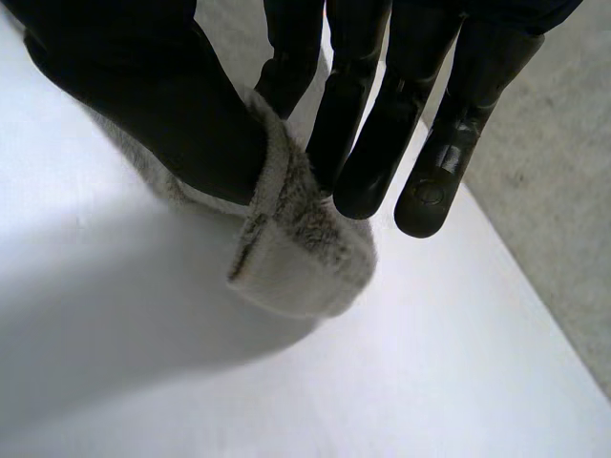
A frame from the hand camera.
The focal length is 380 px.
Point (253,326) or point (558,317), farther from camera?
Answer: point (558,317)
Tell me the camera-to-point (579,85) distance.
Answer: 54.1 cm
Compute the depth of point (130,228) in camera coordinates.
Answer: 18.3 cm
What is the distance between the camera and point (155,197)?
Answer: 20.1 cm
